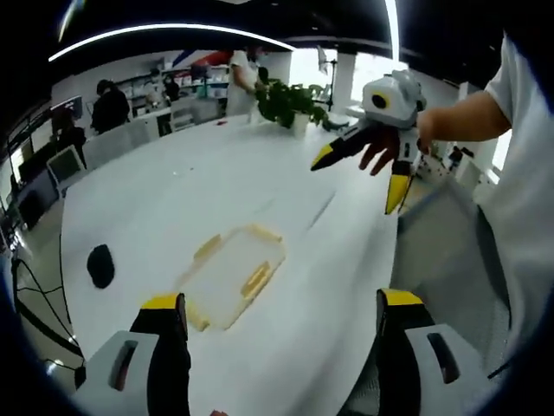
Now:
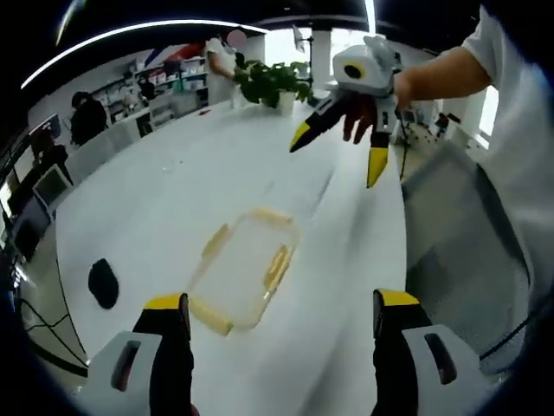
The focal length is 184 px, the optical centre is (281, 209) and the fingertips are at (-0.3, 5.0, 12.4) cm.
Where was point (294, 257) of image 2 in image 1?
[277, 274]
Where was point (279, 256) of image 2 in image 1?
[260, 270]
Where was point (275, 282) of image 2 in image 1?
[253, 293]
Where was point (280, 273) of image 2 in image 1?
[260, 286]
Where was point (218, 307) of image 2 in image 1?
[200, 306]
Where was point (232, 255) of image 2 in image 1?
[220, 263]
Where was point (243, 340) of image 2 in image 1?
[218, 338]
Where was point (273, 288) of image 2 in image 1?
[251, 298]
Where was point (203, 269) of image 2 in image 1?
[193, 271]
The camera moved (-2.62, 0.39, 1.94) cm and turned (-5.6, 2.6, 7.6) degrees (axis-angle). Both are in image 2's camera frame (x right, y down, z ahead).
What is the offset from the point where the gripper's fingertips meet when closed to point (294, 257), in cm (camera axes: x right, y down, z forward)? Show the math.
Same point in image 1: (277, 274)
Lens distortion: small
Corrected for the turn = (277, 274) rotated by (5.6, -2.6, -7.6) degrees = (276, 255)
Disparity in x = 276 - 294 = -18 px
Pixels from centre = 276 - 281 = -5 px
Depth = (focal length * move right - pixels from centre * move ahead) / disparity = (184 * (-2.62) - (-5) * 1.94) / (-18) = (-482.08 - (-9.7)) / (-18) = -472.38 / (-18) = 26.2 cm
Right of the camera ≈ 1.9 cm
Down from the camera ≈ 7.1 cm
Offset = (right, down, depth) - fingertips = (1.9, 7.1, 26.2) - (-0.3, 5.0, 12.4) = (2.2, 2.1, 13.8) cm
Between the fingers? no
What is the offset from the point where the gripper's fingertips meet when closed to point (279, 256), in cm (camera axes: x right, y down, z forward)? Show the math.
Same point in image 1: (260, 270)
Lens distortion: small
Corrected for the turn = (260, 270) rotated by (5.6, -2.6, -7.6) degrees = (259, 254)
Disparity in x = 259 - 279 = -20 px
Pixels from centre = 259 - 281 = -22 px
Depth = (focal length * move right - pixels from centre * move ahead) / disparity = (184 * (-2.62) - (-22) * 1.94) / (-20) = (-482.08 - (-42.68)) / (-20) = -439.4 / (-20) = 22.0 cm
Right of the camera = (x - centre x) * depth / focal length = (279 - 281) * 22.0 / 184 = -0.2 cm
Down from the camera = (y - centre y) * depth / focal length = (256 - 209) * 22.0 / 184 = 5.6 cm
Offset = (right, down, depth) - fingertips = (-0.2, 5.6, 22.0) - (-0.3, 5.0, 12.4) = (0.1, 0.6, 9.6) cm
Between the fingers? no
